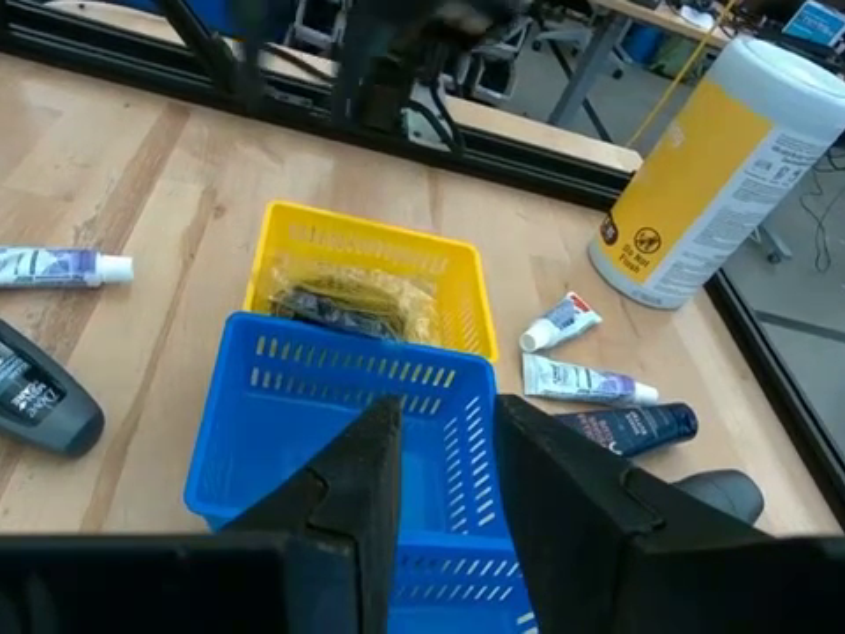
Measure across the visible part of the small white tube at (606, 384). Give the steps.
Physical size ≈ 10.2 cm
Opposite edges: (523, 374), (657, 390)
Size in the image = √((657 - 523)² + (390 - 374)²) = 135 px
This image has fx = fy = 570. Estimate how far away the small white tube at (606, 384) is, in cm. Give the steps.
Depth = focal length · physical size / size in the image = 570 · 10.2 / 135 = 43.1 cm
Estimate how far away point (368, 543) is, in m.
0.063
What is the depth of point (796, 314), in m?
2.404
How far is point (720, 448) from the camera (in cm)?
43.1
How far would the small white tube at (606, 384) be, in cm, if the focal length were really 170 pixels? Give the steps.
Depth = focal length · physical size / size in the image = 170 · 10.2 / 135 = 12.8 cm
